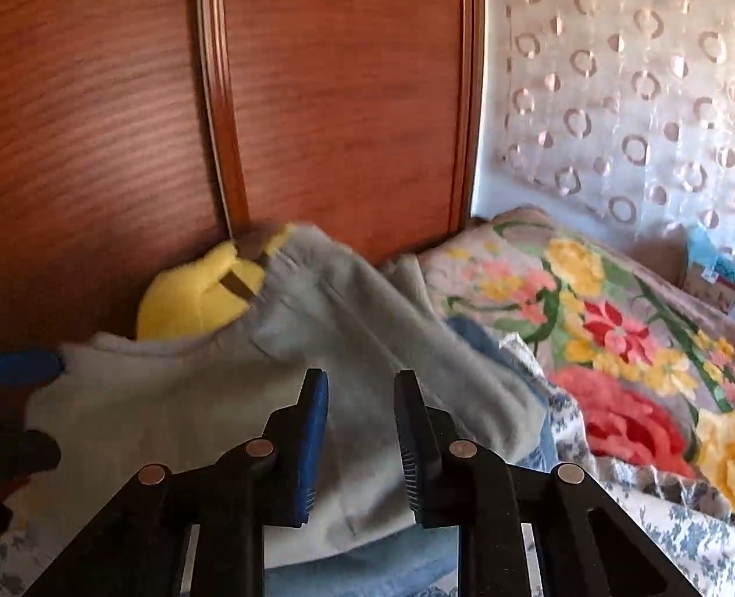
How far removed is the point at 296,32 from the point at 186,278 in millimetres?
490

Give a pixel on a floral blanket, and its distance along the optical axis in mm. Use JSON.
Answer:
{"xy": [653, 358], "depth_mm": 615}

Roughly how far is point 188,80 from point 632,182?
1.722 metres

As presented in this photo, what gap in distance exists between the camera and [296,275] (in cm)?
17.6

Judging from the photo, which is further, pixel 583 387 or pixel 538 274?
pixel 538 274

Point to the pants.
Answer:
[258,417]

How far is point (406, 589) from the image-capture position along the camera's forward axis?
0.159 m

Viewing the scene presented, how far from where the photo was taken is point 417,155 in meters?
0.906

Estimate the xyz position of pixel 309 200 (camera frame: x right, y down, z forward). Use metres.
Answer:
(-0.126, -0.212, 0.760)

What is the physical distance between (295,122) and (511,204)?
156.8 centimetres

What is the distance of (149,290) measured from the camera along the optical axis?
50.8 centimetres

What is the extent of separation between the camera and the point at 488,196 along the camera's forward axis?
6.525ft

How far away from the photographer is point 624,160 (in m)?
1.259

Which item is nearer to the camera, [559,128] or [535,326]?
[535,326]

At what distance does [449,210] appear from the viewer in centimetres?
112.7

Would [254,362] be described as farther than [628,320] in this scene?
No

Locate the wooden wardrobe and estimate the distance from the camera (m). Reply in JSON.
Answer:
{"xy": [188, 96], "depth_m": 0.512}

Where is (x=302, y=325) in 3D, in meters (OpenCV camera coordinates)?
(-0.029, 0.012, 0.161)

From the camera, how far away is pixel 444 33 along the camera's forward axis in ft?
2.434

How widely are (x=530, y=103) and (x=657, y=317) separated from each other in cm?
130.2
